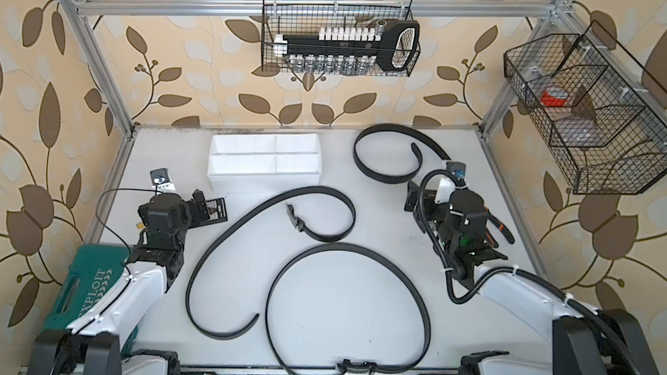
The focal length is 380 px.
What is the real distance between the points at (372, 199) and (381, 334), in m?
0.362
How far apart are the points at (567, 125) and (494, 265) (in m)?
0.414
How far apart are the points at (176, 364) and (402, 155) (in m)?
0.831
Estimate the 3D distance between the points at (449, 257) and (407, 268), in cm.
25.7
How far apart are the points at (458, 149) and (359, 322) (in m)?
0.641
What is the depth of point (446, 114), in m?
1.226
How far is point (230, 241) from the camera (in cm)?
98.2
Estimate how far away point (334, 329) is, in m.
0.837
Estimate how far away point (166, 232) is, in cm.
66.6
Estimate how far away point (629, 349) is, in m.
0.432
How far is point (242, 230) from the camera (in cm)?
99.7
